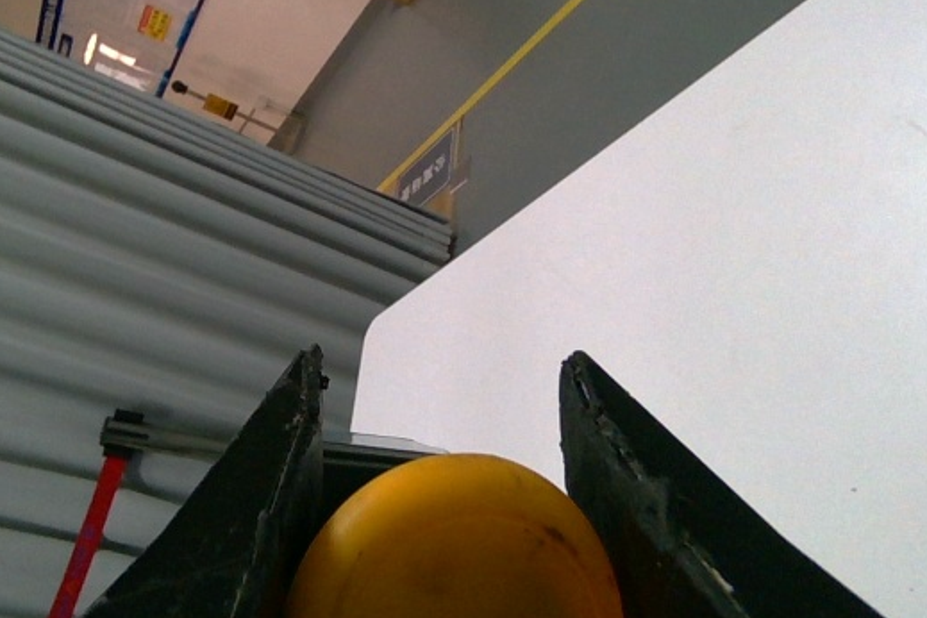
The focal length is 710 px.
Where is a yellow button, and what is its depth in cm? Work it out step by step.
Pixel: (458, 551)
Endpoints: (311, 544), (601, 544)
Span in the image = 601 - 311 = 290 px
True span: about 3.1 cm
Depth = focal length * true span / span in the image = 710 * 3.1 / 290 = 7.6 cm
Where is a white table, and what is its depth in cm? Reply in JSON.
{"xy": [720, 245], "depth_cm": 42.8}
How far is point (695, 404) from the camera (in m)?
0.401
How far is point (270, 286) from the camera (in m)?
1.953
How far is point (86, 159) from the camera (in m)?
1.840
